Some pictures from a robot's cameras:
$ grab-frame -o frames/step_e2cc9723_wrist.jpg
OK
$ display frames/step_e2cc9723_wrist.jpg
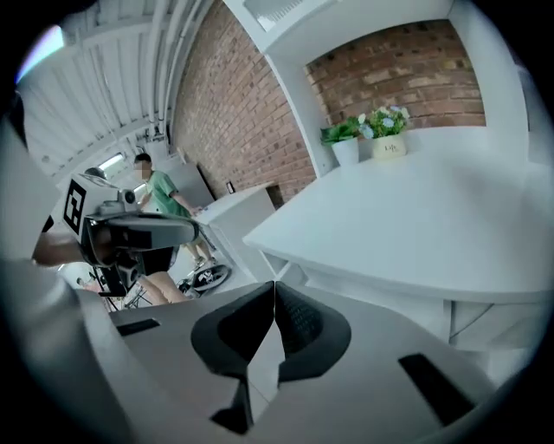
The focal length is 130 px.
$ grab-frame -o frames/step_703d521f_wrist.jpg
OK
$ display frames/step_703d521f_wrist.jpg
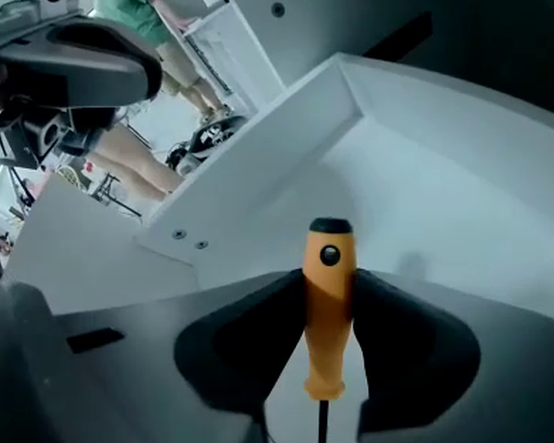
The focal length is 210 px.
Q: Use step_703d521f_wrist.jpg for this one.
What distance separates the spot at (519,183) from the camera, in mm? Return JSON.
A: {"value_mm": 96}
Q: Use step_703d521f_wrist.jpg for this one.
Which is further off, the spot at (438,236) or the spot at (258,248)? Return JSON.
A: {"value": "spot at (258,248)"}
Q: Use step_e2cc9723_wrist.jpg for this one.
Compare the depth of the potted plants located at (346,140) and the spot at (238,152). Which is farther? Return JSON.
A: {"value": "spot at (238,152)"}
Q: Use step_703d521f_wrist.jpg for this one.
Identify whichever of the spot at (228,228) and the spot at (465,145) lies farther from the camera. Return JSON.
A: {"value": "spot at (228,228)"}
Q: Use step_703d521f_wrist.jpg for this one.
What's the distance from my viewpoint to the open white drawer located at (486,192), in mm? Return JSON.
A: {"value_mm": 125}
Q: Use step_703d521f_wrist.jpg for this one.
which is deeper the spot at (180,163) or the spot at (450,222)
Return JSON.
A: {"value": "spot at (180,163)"}
